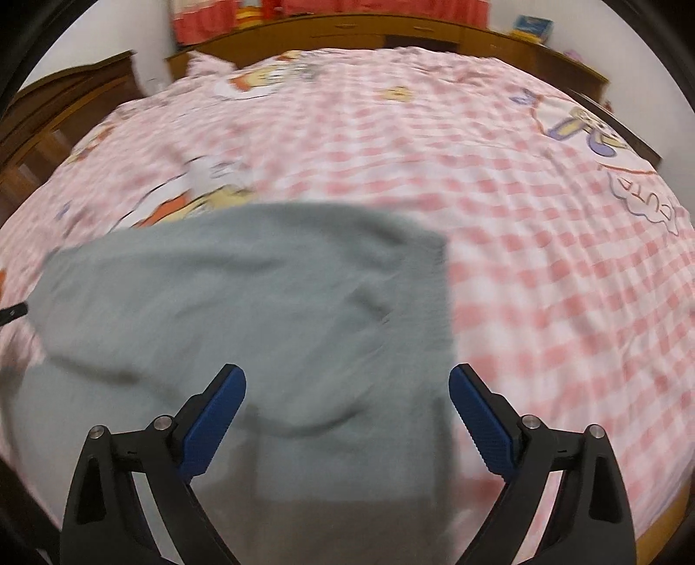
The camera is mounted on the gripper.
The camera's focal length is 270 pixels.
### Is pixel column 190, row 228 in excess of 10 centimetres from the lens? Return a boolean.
true

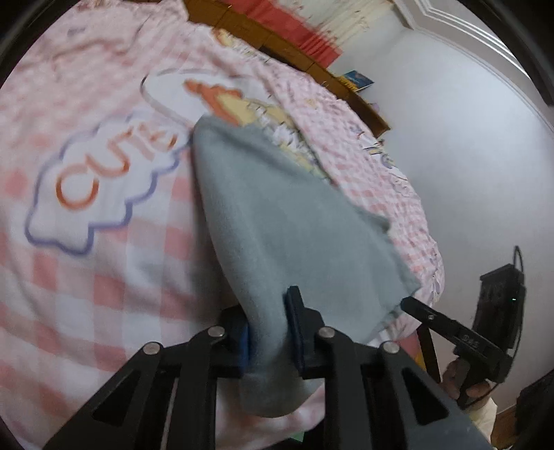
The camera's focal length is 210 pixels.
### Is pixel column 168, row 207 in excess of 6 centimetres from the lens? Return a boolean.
true

